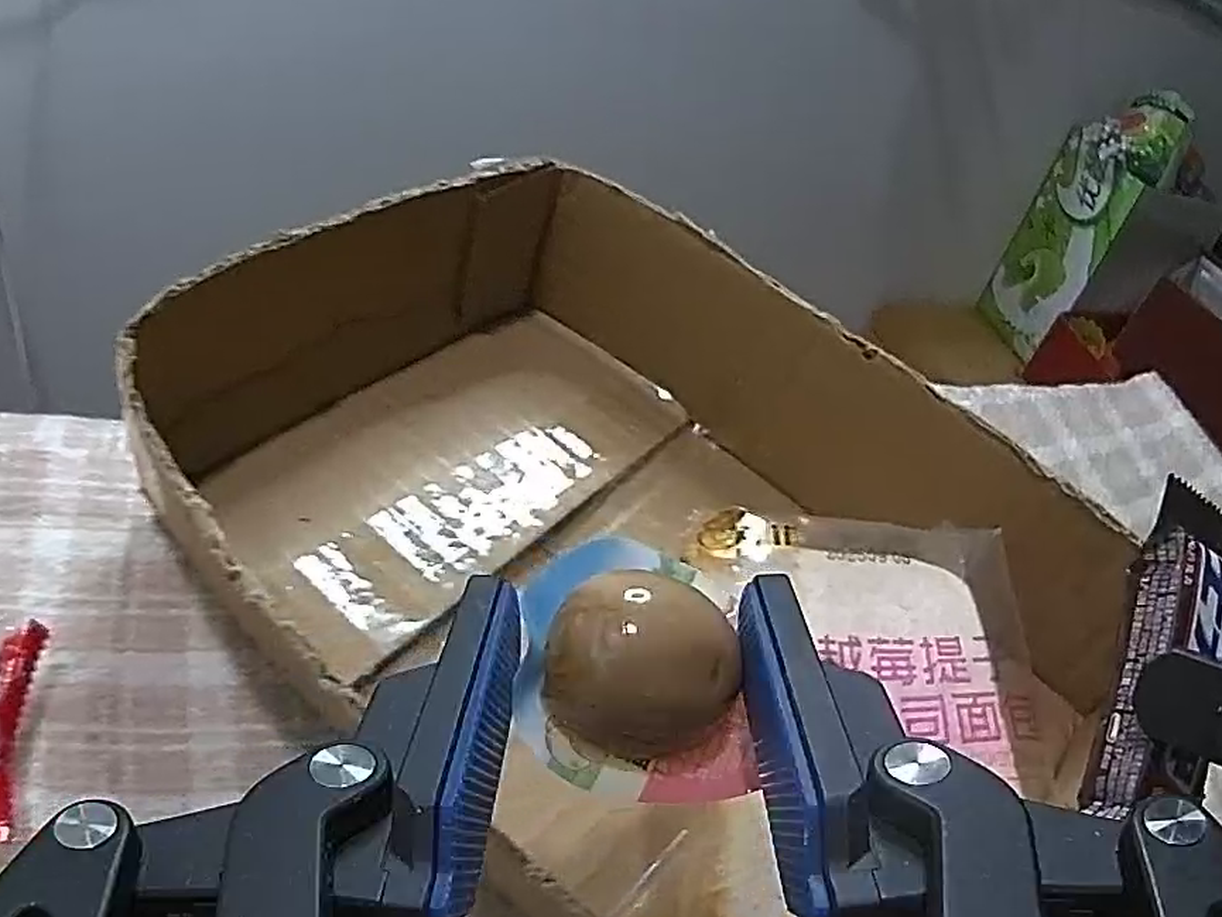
What is the Euclidean distance between the cardboard box near 414,390 and the plaid cloth near 132,717? Give it in cm. Round it. Spell it out.
Answer: Fourteen centimetres.
Check whether the round brown sweet near 642,664 measures more than 4.6 centimetres from side to side.
Answer: Nope.
